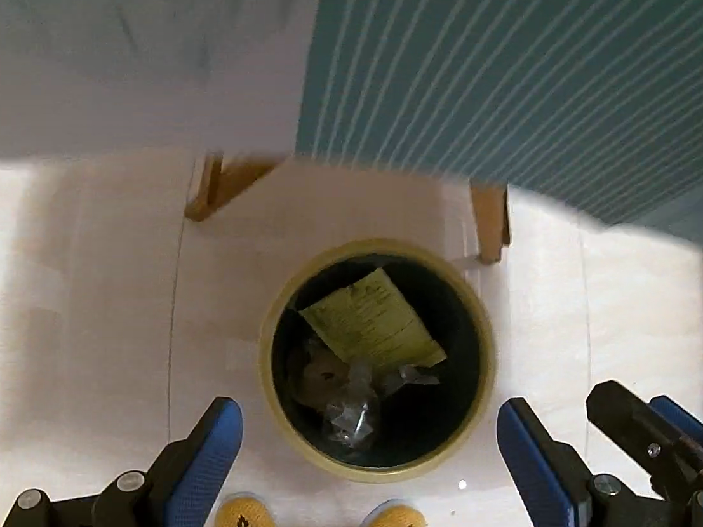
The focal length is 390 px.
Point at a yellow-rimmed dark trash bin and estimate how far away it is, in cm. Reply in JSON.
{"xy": [424, 420], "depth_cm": 45.2}
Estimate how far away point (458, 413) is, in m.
0.403
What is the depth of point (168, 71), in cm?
6.3
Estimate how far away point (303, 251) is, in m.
0.602
